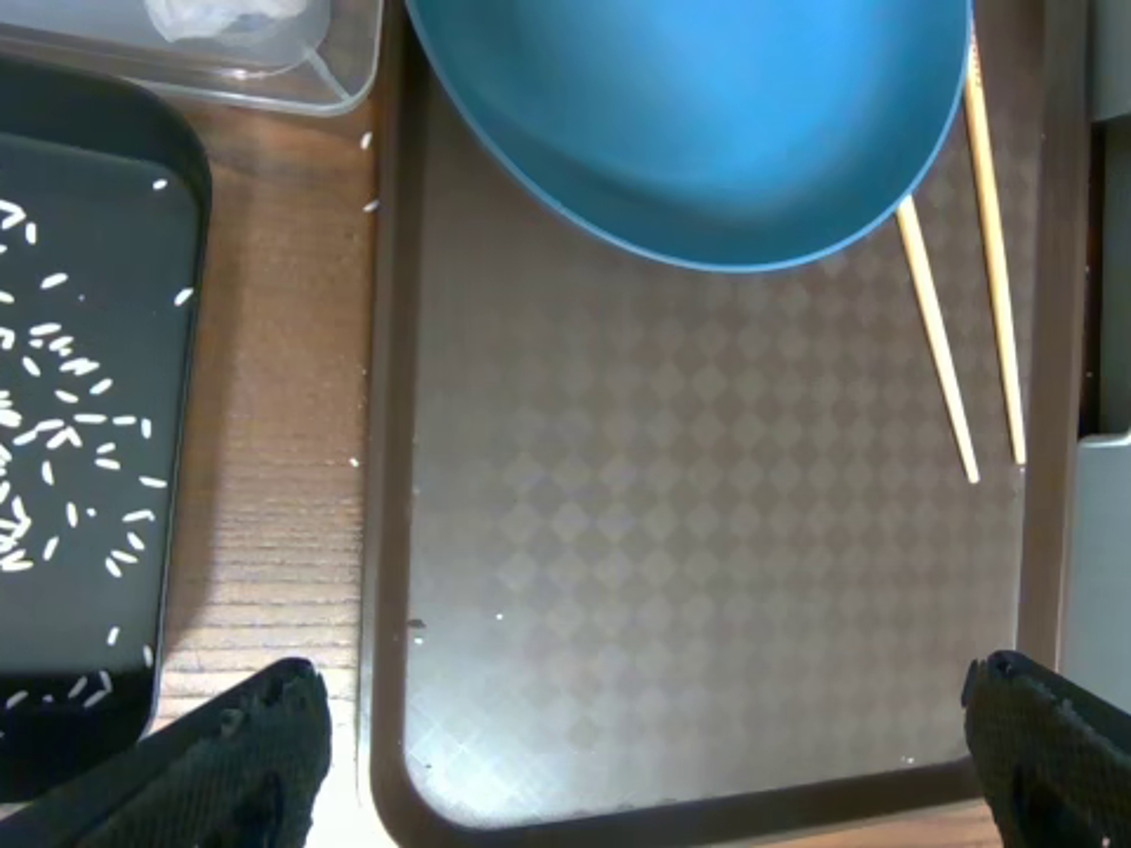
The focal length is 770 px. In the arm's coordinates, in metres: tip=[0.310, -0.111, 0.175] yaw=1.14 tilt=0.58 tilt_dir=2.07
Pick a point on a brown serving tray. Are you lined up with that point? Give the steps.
Brown serving tray: at (700, 573)
Going straight down, the gripper lands at: (447, 519)
Error right in the picture ≈ 0.096 m
Error up in the picture ≈ -0.025 m
Picture right, in the arm's axes = (cos(yaw), sin(yaw)) = (cos(1.14), sin(1.14)) = (0.418, 0.909)
Picture up, in the arm's axes = (-sin(yaw), cos(yaw)) = (-0.909, 0.418)
Move = error right × picture right + error up × picture up = 0.096 × (0.418, 0.909) + (-0.025) × (-0.909, 0.418) = (0.063, 0.077) m
Target = tip + move = (0.310, -0.111) + (0.063, 0.077) = (0.373, -0.034) m
Distance to move = √(0.063² + 0.077²) = 0.099 m
Lined up (within 0.02 m)? 0.099 ≥ 0.02, so no
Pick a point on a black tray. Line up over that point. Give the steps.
Black tray: at (78, 133)
Going straight down, the gripper lands at: (447, 519)
Error right in the picture ≈ -0.106 m
Error up in the picture ≈ 0.116 m
Picture right, in the arm's axes = (cos(yaw), sin(yaw)) = (cos(1.14), sin(1.14)) = (0.418, 0.909)
Picture up, in the arm's axes = (-sin(yaw), cos(yaw)) = (-0.909, 0.418)
Move = error right × picture right + error up × picture up = -0.106 × (0.418, 0.909) + 0.116 × (-0.909, 0.418) = (-0.150, -0.048) m
Target = tip + move = (0.310, -0.111) + (-0.150, -0.048) = (0.160, -0.159) m
Distance to move = √((-0.150)² + (-0.048)²) = 0.157 m
Lined up already (within 0.02 m)? 0.157 ≥ 0.02, so no
